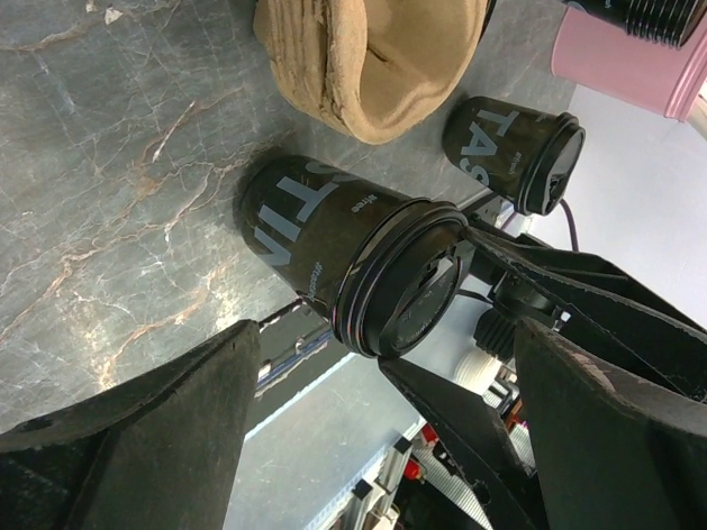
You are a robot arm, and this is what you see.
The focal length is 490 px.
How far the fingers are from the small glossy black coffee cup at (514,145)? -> 0.279m in a straight line.
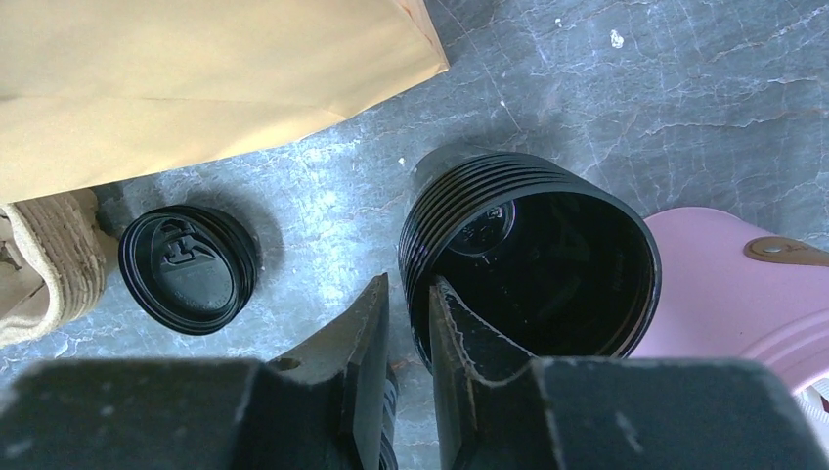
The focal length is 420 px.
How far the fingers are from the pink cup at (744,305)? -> 0.133m in a straight line.
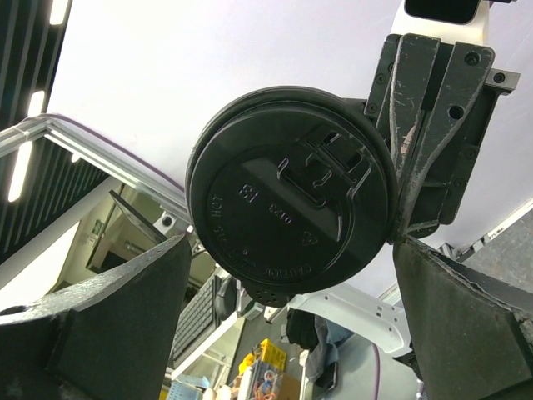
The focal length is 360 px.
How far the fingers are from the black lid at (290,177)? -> 0.028m in a straight line.
